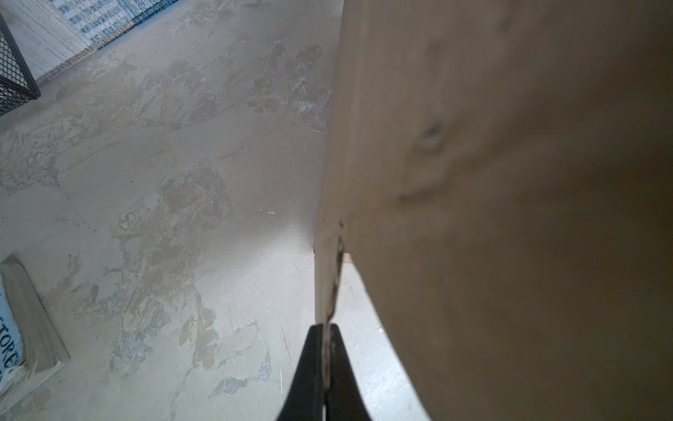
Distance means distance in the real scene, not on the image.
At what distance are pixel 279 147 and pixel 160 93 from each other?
184mm

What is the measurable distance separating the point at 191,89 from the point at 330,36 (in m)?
0.205

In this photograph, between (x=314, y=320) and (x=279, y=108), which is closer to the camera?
(x=314, y=320)

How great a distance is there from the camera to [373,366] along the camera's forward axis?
9.91 inches

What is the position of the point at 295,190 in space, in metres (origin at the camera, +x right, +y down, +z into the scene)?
(-0.034, -0.015, 0.292)

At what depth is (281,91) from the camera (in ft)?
1.048

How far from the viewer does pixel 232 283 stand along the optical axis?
0.895ft

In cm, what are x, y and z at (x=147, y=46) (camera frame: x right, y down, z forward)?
(-25.3, -21.3, 34.1)

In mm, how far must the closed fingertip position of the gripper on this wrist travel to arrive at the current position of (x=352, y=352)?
193

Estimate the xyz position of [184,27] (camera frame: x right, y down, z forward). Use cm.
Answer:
(-20.2, -24.2, 34.5)

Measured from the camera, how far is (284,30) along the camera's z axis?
1.109ft

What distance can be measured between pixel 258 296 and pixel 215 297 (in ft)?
0.166

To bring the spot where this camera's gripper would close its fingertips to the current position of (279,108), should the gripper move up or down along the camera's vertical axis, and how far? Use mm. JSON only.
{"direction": "up", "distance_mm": 168}

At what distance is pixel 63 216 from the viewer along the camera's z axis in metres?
0.295

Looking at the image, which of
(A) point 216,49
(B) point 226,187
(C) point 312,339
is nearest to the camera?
(C) point 312,339

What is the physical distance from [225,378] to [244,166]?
0.226 metres

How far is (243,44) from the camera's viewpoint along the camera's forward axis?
336mm

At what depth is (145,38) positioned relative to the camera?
13.54 inches

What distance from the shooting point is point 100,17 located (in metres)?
0.339

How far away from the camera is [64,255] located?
0.285 meters

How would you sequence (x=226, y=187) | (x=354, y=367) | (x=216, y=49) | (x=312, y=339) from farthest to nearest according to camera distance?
(x=216, y=49) > (x=226, y=187) > (x=354, y=367) > (x=312, y=339)

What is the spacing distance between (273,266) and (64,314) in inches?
9.71

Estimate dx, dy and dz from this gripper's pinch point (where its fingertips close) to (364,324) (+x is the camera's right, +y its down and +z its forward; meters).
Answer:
(0.047, 0.074, 0.166)

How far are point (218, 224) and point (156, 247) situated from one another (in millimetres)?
77

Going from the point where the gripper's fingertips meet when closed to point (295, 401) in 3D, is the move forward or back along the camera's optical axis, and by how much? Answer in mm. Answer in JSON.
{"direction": "back", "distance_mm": 34}

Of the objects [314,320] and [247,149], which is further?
[247,149]
